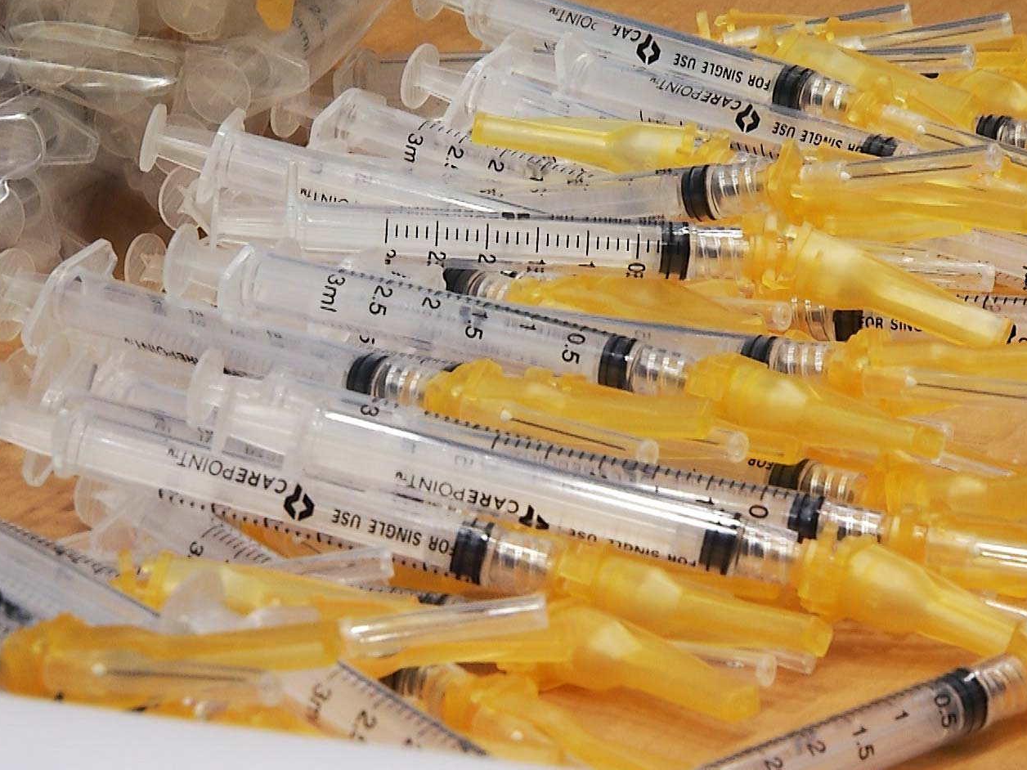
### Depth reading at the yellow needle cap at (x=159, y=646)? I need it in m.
0.361 m

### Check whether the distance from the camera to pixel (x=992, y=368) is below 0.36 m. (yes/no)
No

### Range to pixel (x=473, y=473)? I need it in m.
0.428 m

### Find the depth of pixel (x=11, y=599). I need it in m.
0.392 m

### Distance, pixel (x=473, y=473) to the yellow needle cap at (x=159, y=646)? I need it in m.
0.084 m

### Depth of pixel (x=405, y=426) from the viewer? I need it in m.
0.435 m

